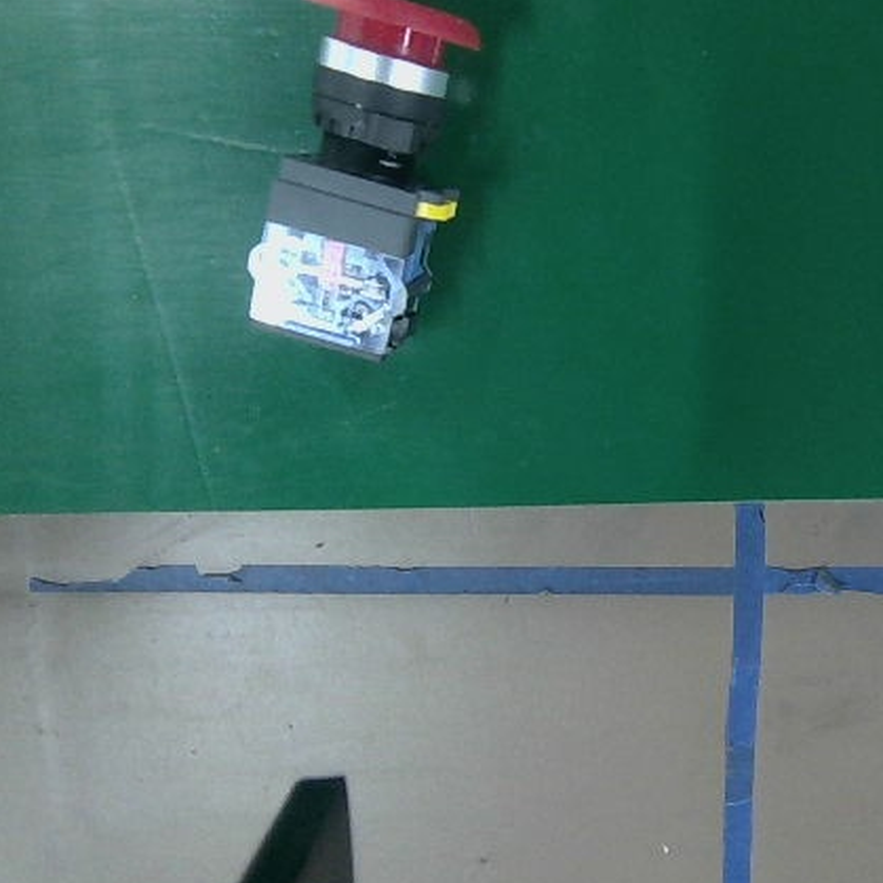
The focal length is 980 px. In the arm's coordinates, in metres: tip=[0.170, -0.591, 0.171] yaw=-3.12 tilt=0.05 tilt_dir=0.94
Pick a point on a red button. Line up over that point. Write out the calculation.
Red button: pixel (359, 209)
Spot straight below the gripper: (621, 528)
Gap right in the picture: about -0.058 m
Gap up in the picture: about 0.100 m
Picture right, in the arm's axes = (cos(yaw), sin(yaw)) = (cos(-3.12), sin(-3.12)) = (-1.000, -0.022)
Picture up, in the arm's axes = (-sin(yaw), cos(yaw)) = (0.022, -1.000)
Move = gap right * picture right + gap up * picture up = -0.058 * (-1.000, -0.022) + 0.100 * (0.022, -1.000) = (0.060, -0.099) m
New position = tip + move = (0.170, -0.591) + (0.060, -0.099) = (0.230, -0.690) m
Length of the move = sqrt(0.060^2 + (-0.099)^2) = 0.116 m
Lined up already (within 0.02 m)? 0.116 >= 0.02, so no
